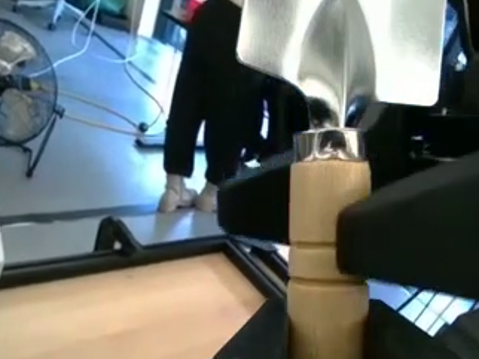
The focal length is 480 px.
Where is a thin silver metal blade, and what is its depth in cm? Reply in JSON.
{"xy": [342, 21], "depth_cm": 9.5}
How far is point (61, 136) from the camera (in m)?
2.79
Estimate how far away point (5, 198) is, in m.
2.12
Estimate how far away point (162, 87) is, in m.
4.05
